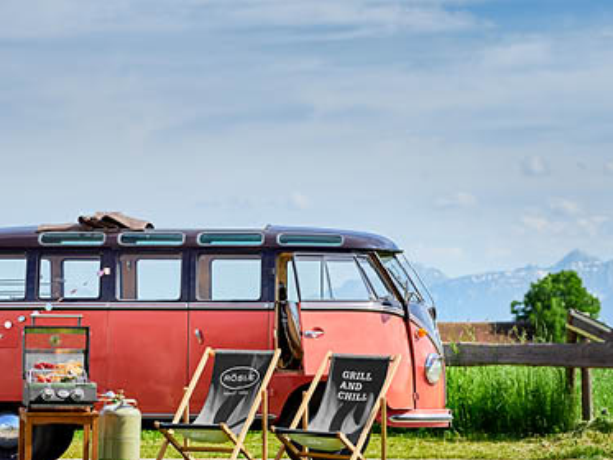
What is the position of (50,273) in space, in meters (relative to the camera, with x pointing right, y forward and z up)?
(-2.86, 15.54, -0.49)

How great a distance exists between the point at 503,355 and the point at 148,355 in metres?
5.06

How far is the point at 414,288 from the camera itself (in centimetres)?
1546

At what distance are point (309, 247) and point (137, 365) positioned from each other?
7.57 feet

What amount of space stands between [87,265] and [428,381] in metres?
4.00

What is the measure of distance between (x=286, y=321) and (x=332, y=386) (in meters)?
2.24

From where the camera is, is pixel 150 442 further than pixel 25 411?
Yes

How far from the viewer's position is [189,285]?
15.4 metres

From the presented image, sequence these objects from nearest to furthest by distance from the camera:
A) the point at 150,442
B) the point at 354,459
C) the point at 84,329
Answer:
the point at 354,459
the point at 84,329
the point at 150,442

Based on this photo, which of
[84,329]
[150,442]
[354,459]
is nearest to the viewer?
[354,459]

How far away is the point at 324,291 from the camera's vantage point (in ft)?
49.7

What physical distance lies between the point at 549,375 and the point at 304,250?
15.4 feet

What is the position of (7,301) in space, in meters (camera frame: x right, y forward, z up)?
(-3.33, 15.52, -0.79)

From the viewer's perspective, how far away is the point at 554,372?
18148 mm

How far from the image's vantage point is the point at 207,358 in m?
15.1

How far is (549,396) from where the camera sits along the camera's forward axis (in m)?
17.7

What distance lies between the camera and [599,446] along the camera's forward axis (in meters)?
16.3

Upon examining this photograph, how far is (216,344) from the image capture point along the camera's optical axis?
15.3 m

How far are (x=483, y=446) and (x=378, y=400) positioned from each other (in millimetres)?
4876

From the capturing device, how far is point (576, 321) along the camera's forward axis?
61.1 ft

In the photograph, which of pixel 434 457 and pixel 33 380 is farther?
pixel 434 457

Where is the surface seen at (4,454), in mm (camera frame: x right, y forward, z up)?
(-3281, 15175, -2434)
